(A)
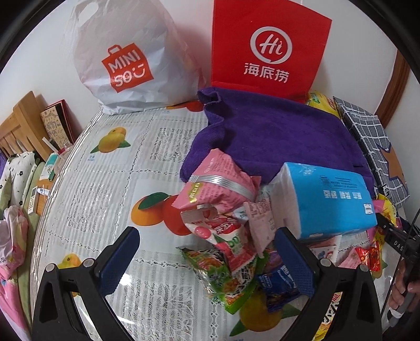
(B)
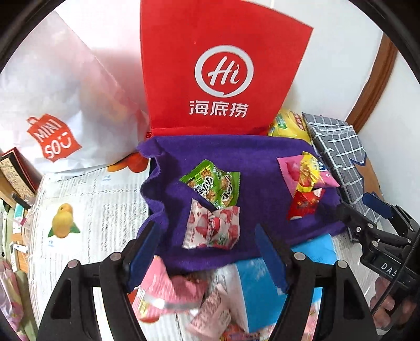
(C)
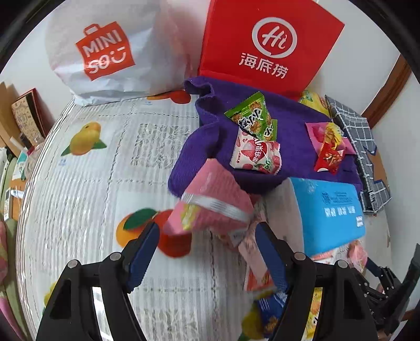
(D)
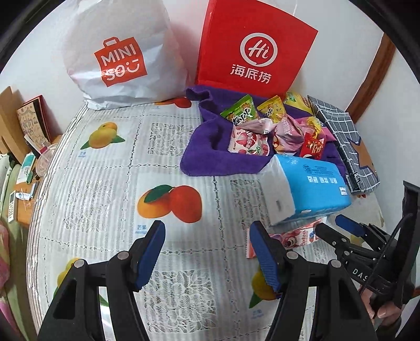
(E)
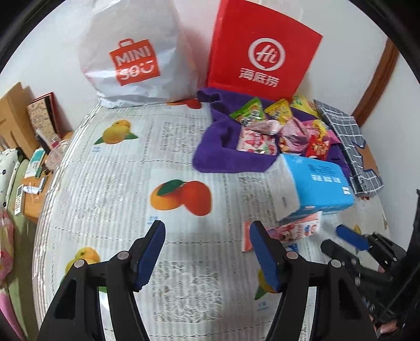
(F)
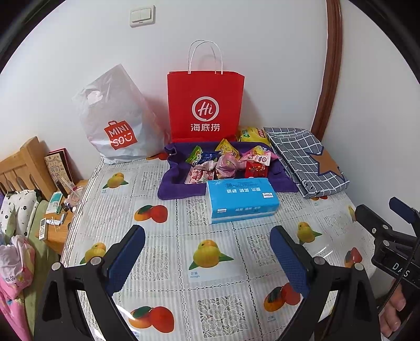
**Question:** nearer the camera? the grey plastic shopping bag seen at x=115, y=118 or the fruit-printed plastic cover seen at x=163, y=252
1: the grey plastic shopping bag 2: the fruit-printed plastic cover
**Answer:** 2

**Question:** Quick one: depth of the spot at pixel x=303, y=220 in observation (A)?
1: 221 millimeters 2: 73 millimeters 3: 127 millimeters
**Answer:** 3

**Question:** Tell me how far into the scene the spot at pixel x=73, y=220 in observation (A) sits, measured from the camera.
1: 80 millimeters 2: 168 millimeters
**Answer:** 2

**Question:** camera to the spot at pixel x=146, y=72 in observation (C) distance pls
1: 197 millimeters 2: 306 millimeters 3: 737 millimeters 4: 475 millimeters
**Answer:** 1

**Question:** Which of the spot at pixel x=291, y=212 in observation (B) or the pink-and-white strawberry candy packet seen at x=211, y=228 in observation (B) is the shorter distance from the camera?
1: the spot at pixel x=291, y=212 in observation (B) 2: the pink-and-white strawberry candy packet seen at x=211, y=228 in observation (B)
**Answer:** 2

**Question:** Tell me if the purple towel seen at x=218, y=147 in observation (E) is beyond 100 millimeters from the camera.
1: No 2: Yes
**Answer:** 2

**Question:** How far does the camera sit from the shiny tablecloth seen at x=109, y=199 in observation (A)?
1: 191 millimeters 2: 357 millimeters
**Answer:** 1

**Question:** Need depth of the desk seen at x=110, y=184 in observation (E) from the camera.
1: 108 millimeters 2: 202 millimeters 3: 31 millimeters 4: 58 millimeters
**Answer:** 2

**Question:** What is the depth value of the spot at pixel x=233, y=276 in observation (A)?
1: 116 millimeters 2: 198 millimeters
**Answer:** 1

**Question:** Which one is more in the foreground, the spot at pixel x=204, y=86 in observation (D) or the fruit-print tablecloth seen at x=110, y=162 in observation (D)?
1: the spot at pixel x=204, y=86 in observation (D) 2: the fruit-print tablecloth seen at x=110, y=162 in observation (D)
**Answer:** 2

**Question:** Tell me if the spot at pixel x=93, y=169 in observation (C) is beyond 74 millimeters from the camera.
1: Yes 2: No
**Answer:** 1

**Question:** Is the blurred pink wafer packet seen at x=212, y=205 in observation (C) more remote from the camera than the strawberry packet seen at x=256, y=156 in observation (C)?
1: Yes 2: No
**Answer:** 2

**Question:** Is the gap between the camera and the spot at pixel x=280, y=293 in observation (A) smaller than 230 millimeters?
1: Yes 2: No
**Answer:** 1

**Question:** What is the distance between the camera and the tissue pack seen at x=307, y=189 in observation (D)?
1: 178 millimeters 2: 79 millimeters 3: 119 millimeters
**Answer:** 1

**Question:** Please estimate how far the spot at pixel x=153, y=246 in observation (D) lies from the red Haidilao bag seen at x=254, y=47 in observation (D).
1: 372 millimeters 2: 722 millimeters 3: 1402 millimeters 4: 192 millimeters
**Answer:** 1

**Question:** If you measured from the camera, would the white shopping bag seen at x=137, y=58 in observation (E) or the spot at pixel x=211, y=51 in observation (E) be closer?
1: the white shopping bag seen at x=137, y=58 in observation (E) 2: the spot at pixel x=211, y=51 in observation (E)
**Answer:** 1

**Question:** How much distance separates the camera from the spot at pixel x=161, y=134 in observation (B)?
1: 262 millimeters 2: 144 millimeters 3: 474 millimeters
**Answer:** 1

